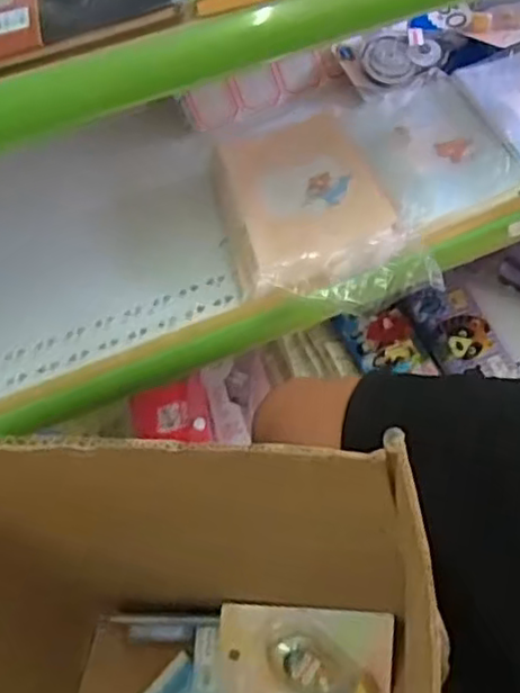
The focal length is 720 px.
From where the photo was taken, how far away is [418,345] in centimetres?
90.0

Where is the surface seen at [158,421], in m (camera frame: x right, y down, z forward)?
(-0.111, 0.078, 0.898)

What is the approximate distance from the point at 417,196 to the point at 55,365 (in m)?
0.343

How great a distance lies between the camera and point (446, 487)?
1.373 ft

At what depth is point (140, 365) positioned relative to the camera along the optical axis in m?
0.640

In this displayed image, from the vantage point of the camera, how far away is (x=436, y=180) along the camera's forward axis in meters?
0.652

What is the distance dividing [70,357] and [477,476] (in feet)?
1.222

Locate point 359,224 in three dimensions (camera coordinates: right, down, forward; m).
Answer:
(0.086, -0.106, 0.610)

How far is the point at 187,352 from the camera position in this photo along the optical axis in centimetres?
64.1

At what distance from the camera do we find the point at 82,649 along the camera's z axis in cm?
75.0

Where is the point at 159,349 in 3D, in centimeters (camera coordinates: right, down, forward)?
(-8.0, -0.3, 63.5)

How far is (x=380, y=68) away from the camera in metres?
0.751

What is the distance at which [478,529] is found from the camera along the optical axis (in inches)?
16.02

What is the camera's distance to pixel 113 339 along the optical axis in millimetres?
651
